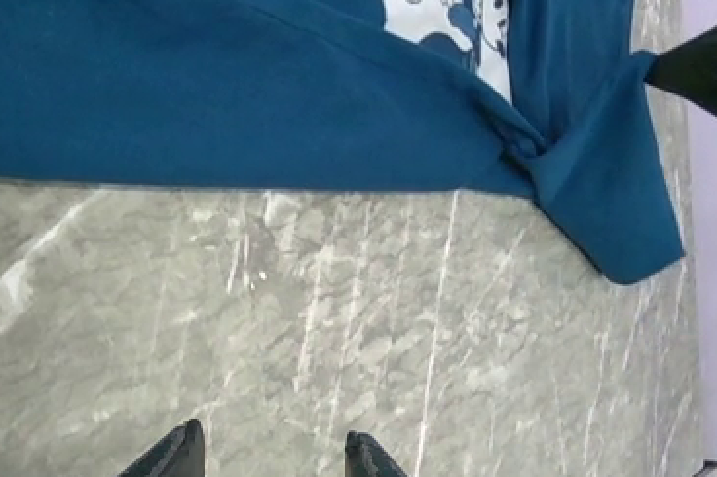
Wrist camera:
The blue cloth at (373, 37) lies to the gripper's right.
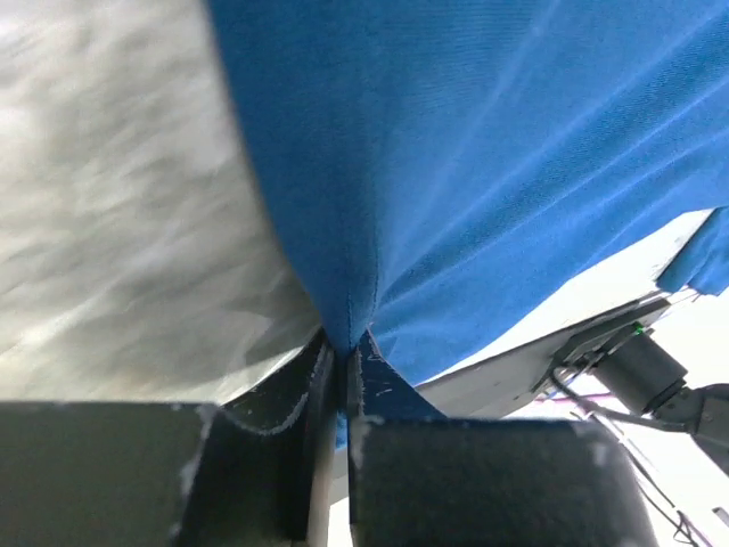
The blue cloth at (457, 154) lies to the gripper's right.
